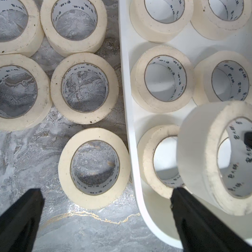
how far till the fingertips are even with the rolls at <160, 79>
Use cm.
Approximately 24.6 cm
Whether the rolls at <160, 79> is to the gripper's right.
Yes
